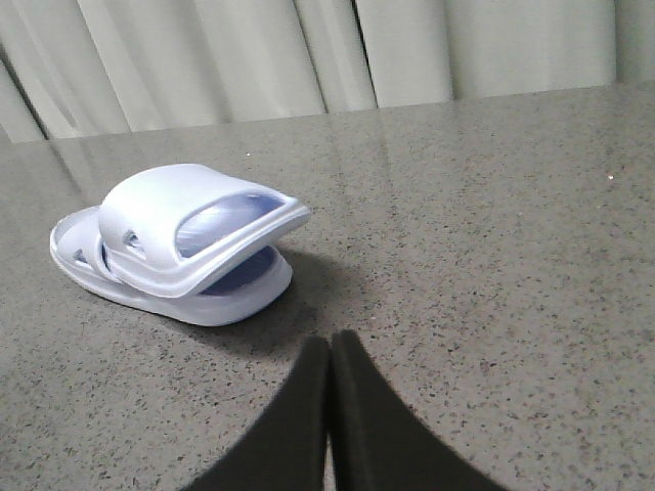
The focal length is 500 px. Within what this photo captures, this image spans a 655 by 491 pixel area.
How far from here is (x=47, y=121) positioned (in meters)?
0.941

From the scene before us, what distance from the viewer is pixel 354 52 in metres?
0.616

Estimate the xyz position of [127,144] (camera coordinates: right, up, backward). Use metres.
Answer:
(-0.319, 0.141, -0.787)

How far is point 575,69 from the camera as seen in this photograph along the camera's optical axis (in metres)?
0.531

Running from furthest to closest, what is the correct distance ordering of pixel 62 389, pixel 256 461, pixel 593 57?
pixel 593 57
pixel 62 389
pixel 256 461

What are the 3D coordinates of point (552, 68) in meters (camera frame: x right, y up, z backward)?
(0.236, 0.178, -0.540)

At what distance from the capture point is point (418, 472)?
0.063m

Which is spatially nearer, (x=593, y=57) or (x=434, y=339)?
(x=434, y=339)

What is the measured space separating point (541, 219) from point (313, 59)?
1.340 ft

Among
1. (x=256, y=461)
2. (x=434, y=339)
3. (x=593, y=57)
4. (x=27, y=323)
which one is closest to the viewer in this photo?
(x=256, y=461)

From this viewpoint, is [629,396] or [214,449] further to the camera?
[214,449]

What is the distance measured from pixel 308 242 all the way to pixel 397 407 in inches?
12.59

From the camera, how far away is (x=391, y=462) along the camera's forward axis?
66 mm

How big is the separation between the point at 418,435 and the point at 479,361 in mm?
196

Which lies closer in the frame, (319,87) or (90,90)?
(319,87)

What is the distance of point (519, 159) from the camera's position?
433 millimetres

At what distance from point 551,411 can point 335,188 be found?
0.293m

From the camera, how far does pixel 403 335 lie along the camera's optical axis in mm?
285

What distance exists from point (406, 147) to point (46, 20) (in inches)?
24.92

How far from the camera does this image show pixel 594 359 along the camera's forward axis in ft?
0.789

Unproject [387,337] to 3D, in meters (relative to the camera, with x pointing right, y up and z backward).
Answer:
(0.032, -0.058, -0.287)

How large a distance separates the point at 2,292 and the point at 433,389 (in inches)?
15.88

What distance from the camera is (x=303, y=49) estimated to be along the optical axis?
64.6cm
